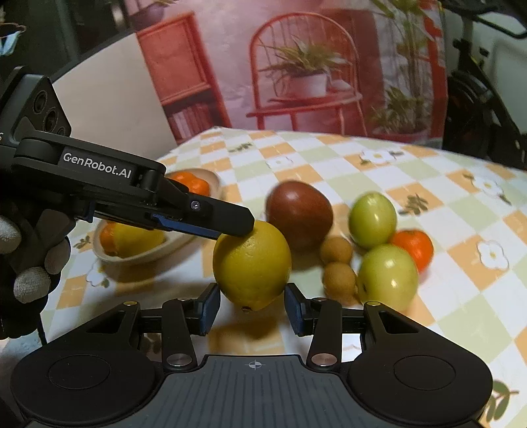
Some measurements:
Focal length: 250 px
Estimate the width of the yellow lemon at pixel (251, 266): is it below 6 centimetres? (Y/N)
Y
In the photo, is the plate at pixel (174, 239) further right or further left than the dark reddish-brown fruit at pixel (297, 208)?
left
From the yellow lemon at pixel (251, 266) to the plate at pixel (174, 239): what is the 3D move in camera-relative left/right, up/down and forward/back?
7.7 centimetres left, 1.0 centimetres up, 10.3 centimetres forward
